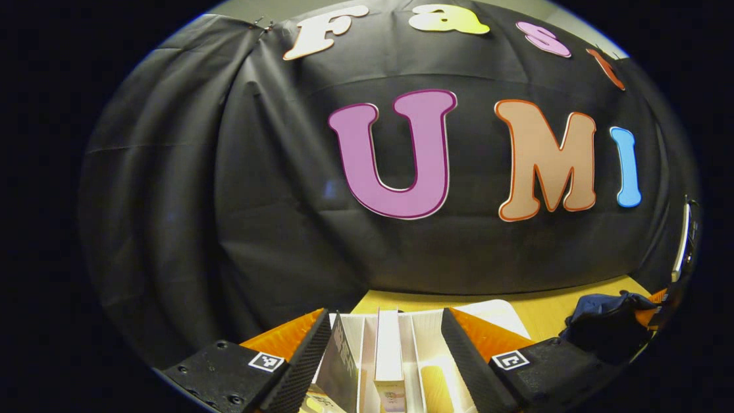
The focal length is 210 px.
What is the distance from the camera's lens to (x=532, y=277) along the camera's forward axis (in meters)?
0.43

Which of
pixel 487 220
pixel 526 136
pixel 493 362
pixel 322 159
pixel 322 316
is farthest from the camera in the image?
pixel 322 159

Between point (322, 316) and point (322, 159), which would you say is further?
point (322, 159)

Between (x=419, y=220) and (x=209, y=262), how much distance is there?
56.5 cm

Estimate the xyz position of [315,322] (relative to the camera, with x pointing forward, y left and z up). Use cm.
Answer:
(11.8, 3.6, -8.6)

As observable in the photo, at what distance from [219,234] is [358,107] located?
505 millimetres

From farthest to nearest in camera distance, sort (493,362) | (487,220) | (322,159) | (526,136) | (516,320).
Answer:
(322,159) → (487,220) → (526,136) → (516,320) → (493,362)

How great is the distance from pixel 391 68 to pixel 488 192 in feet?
1.31

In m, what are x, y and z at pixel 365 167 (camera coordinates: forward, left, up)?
(0.492, 0.004, 0.105)

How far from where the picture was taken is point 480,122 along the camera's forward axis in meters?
0.36

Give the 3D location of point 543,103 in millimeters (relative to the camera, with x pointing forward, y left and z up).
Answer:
(291, -383, 278)

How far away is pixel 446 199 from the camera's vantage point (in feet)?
1.42

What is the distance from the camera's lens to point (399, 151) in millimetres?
444

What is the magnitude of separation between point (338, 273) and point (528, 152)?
2.105ft

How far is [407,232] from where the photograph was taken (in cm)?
50.9

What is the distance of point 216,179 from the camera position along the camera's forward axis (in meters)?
0.45

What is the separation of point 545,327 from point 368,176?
0.68 meters

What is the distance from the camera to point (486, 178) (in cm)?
38.7

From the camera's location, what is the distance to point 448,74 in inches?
14.11

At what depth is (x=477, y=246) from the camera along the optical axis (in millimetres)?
447

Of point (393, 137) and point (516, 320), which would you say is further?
point (393, 137)

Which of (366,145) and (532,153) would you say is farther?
(366,145)

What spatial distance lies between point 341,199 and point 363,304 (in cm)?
37.6
